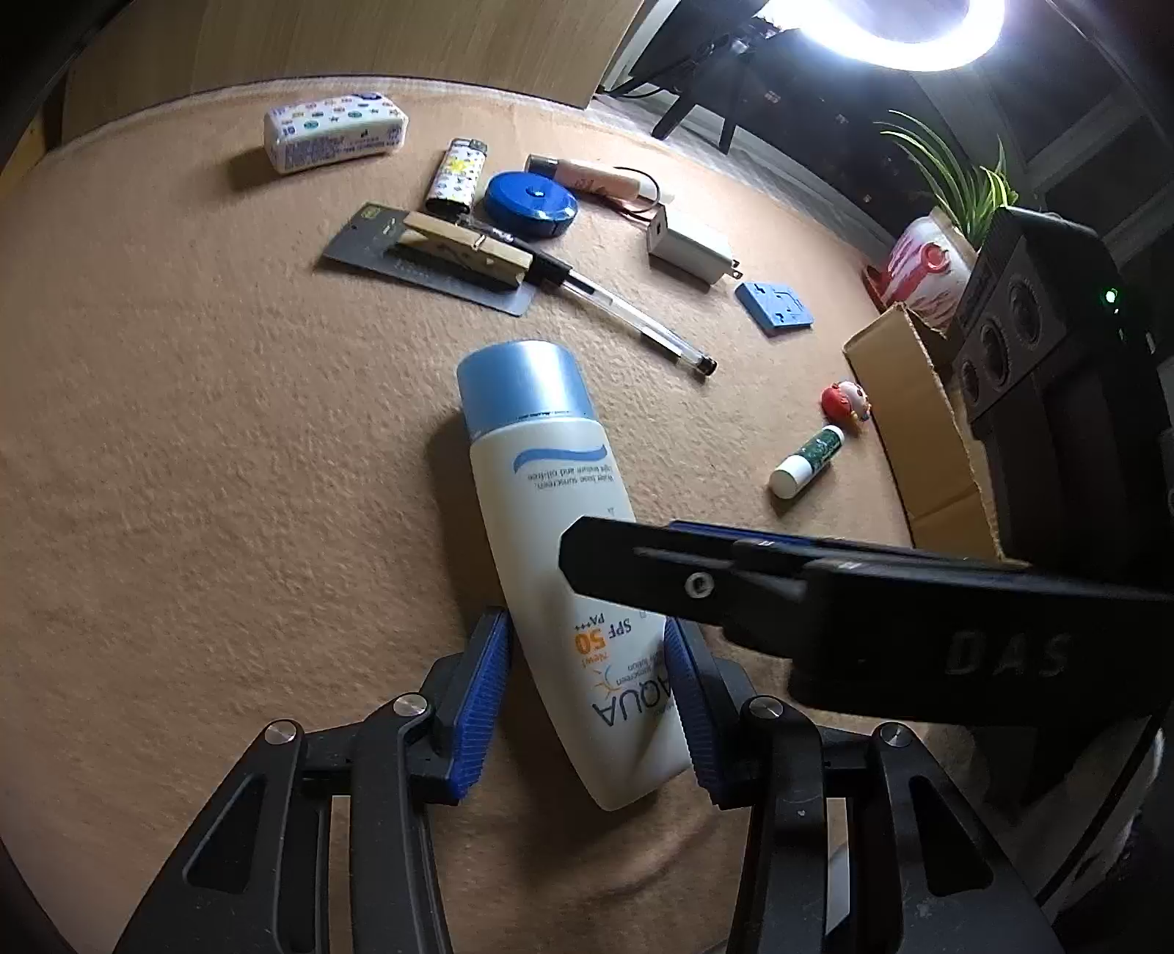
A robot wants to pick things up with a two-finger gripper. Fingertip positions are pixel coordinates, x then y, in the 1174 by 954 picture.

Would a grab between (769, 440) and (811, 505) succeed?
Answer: Yes

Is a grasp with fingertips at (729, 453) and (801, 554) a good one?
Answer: No

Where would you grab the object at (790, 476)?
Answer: [[786, 432], [822, 491]]

